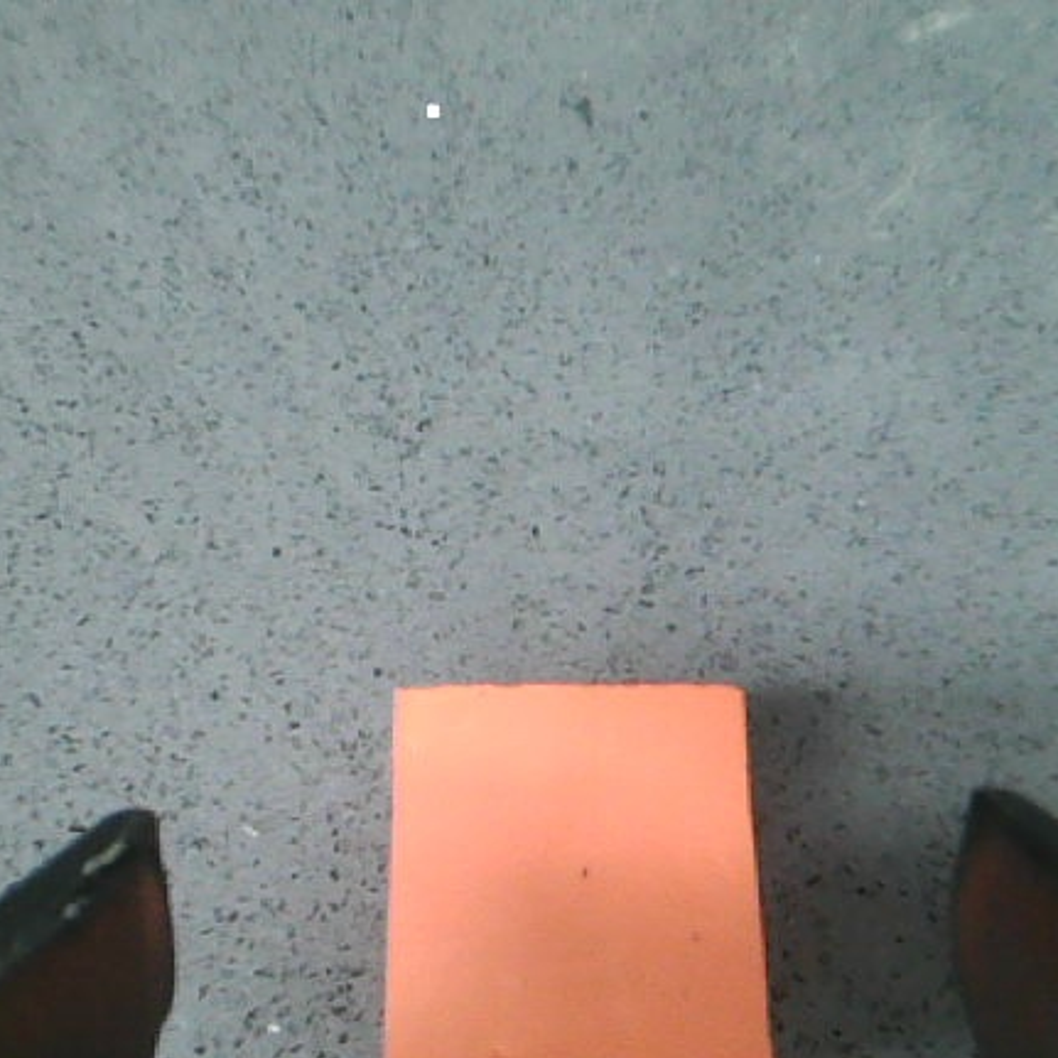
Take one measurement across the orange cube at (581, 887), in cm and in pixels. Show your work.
Actual size ≈ 5.8 cm
Endpoints: (391, 887), (757, 887)
Apparent size = 757 - 391 = 366 px
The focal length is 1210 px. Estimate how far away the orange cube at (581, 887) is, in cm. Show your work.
Depth = focal length * actual size / apparent size = 1210 * 5.8 / 366 = 19.2 cm
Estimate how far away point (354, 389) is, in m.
0.300
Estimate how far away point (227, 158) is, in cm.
32.9
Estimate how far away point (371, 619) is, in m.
0.274
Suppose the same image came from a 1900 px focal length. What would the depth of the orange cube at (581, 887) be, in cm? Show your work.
Depth = focal length * actual size / apparent size = 1900 * 5.8 / 366 = 30.1 cm
